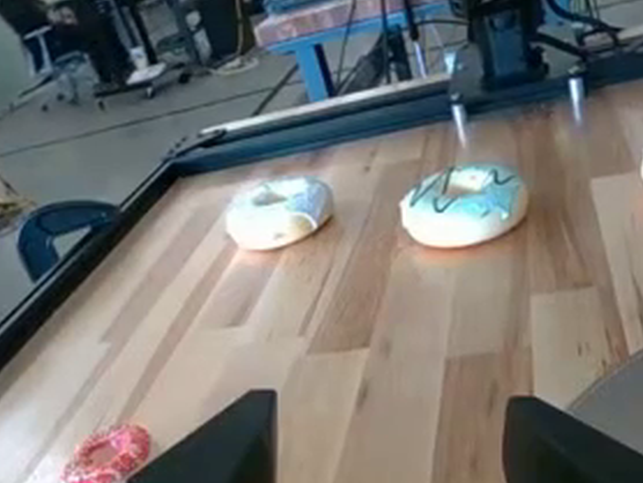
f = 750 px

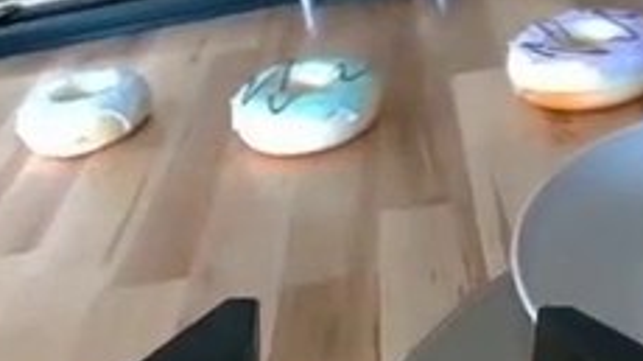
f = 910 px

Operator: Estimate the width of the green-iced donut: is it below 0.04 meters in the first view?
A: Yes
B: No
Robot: B
